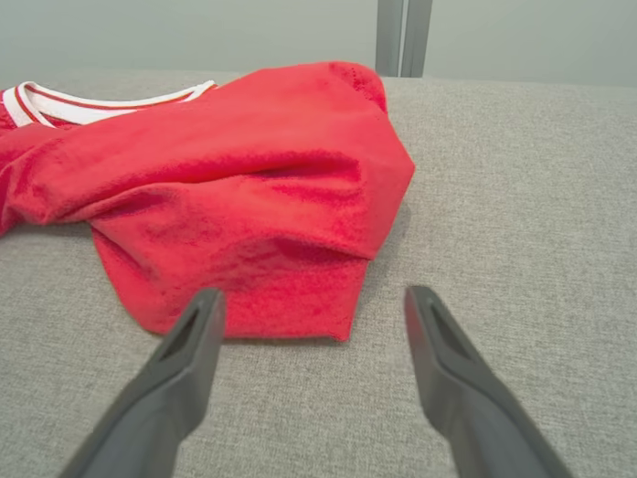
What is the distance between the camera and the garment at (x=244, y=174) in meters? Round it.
0.22 meters
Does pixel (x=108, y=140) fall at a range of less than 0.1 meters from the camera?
no
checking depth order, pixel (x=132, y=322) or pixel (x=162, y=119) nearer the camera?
pixel (x=132, y=322)
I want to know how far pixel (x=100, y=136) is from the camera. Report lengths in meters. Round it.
0.26 meters
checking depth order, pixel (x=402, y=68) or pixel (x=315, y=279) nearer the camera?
pixel (x=315, y=279)
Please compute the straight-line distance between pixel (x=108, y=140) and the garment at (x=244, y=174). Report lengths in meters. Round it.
0.10 meters
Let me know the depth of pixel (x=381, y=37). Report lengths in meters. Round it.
0.70 meters
